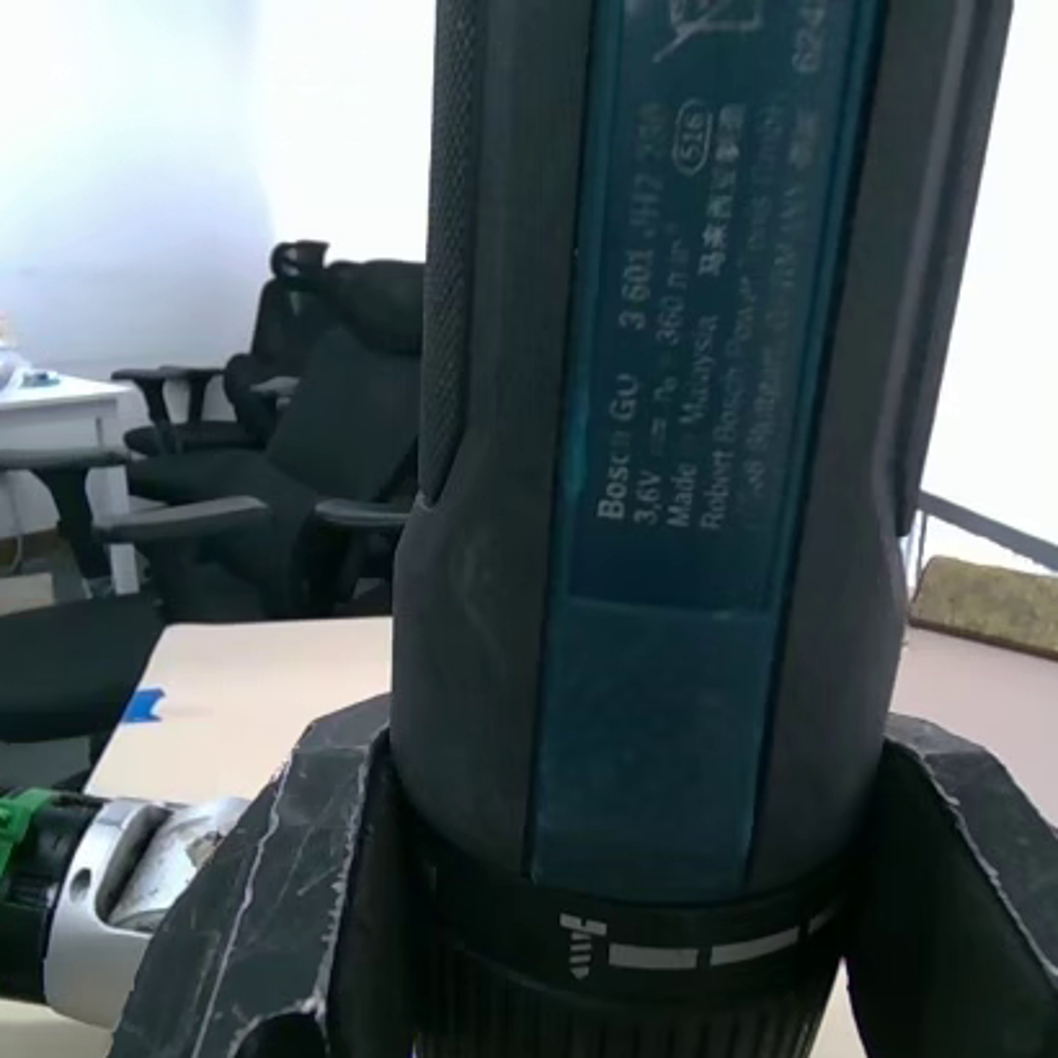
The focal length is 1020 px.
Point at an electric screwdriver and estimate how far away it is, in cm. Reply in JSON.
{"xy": [705, 199], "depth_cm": 5.7}
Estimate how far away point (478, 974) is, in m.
0.074
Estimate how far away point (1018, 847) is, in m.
0.066
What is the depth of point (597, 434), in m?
0.060
